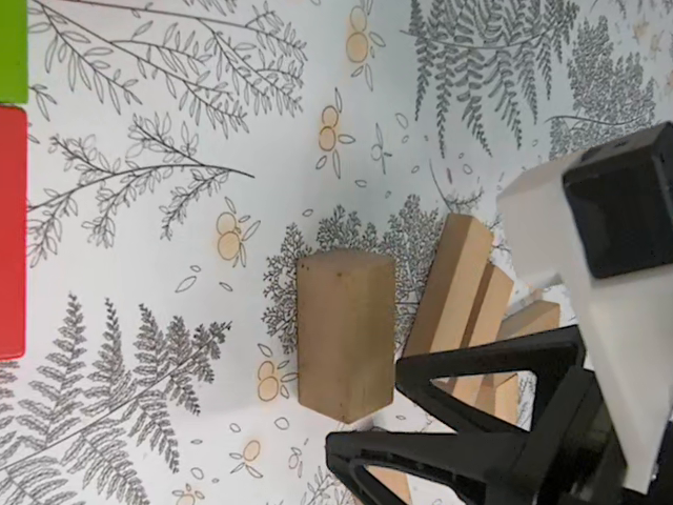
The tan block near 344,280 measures 37 mm across.
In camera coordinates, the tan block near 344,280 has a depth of 265 mm.
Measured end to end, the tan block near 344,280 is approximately 63 mm.
